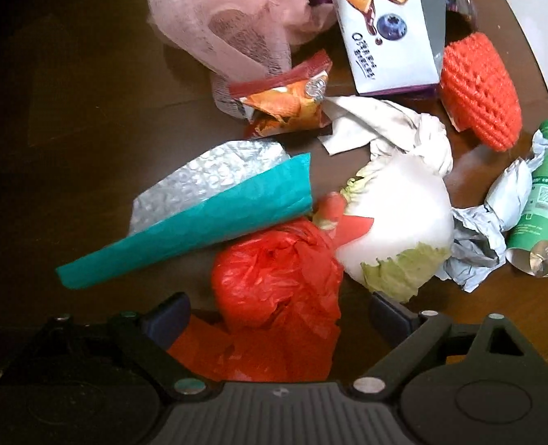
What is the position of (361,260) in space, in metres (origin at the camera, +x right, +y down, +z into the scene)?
(0.050, 0.022, 0.170)

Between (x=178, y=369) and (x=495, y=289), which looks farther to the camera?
(x=495, y=289)

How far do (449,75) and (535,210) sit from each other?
12.0 cm

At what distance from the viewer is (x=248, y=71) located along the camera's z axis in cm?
14.6

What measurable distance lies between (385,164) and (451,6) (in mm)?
132

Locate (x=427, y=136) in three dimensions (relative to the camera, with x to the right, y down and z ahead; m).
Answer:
(0.091, -0.051, 0.161)

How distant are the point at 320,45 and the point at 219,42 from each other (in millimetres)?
95

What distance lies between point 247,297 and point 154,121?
0.132 meters

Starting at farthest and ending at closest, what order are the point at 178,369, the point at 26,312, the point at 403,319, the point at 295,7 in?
the point at 26,312
the point at 295,7
the point at 403,319
the point at 178,369

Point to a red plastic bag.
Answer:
[279,278]

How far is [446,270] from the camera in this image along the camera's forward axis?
0.184 meters

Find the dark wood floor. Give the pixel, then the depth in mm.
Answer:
(79, 123), 182 mm

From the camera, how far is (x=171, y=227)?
0.120 metres

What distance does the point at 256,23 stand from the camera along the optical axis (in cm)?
13.0

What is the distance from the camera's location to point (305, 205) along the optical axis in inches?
5.13

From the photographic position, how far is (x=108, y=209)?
0.182m

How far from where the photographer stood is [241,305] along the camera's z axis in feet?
0.454

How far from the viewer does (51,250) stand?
0.580 feet

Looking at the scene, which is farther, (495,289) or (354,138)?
(495,289)
